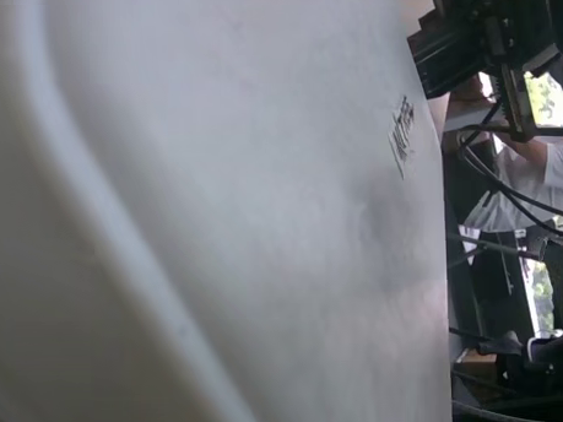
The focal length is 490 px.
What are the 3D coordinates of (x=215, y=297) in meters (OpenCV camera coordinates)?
(-0.009, 0.011, 0.064)

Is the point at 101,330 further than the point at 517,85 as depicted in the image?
No

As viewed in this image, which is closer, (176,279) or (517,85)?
(176,279)

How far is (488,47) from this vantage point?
0.762ft

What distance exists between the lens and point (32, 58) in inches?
3.13

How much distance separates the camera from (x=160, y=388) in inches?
2.25

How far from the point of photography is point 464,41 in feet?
0.771

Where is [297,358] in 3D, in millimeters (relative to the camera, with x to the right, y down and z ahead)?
(3, 23, 75)

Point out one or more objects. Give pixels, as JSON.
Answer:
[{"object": "box", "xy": [239, 207]}]

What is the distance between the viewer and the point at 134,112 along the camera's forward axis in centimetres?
6.3

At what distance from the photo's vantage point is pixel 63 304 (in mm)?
56

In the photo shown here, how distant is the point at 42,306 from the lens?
0.186 feet

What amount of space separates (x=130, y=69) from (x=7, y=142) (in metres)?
0.018

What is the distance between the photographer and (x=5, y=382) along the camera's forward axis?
2.35 inches

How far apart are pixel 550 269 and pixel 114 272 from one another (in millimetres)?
81

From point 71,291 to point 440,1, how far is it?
24.9 centimetres
